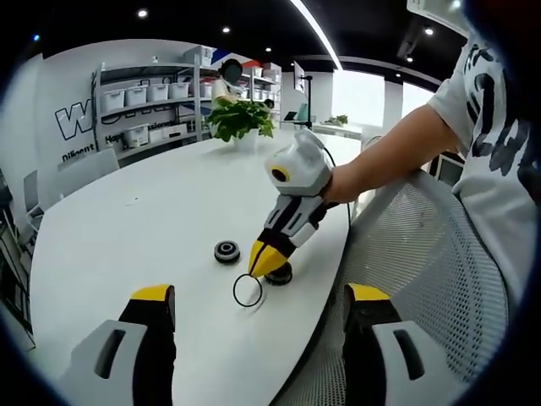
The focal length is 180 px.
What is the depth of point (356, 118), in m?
4.291
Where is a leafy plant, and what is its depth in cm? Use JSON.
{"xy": [235, 118], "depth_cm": 82.0}
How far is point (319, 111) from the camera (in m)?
4.708
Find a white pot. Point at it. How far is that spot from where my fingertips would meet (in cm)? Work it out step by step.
Where the fingertips would meet: at (272, 290), depth: about 11.6 cm
White pot: at (245, 144), depth: about 92.0 cm
Ahead = object depth - fingertip depth = 92.0 - 11.6 = 80.4 cm
Right of the fingertips: about -12.0 cm
Down from the fingertips: about -39.3 cm
Straight-line distance = sqrt(ahead^2 + right^2 + down^2) = sqrt(80.4^2 + (-12.0)^2 + (-39.3)^2) = 90.3 cm
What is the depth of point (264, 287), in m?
0.242
